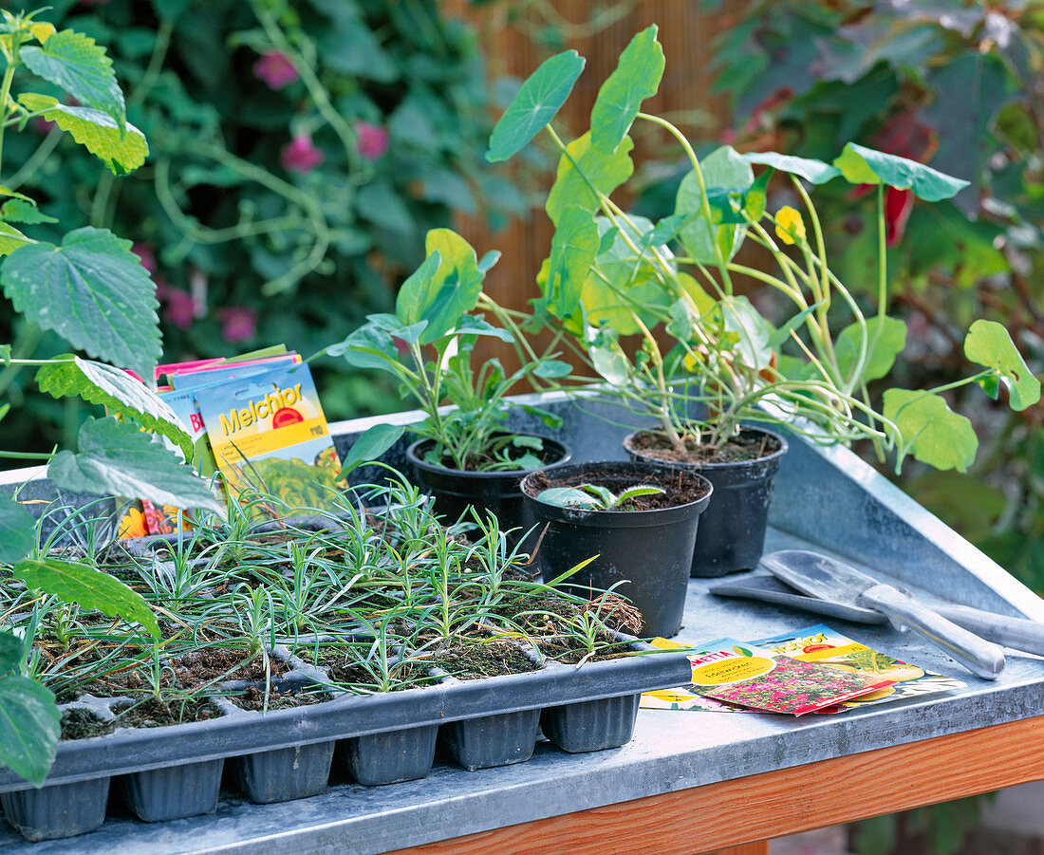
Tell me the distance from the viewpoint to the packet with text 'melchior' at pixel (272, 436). 111.5cm
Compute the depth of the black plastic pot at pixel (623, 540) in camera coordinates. 98.5cm
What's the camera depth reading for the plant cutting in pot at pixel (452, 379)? 114.7cm
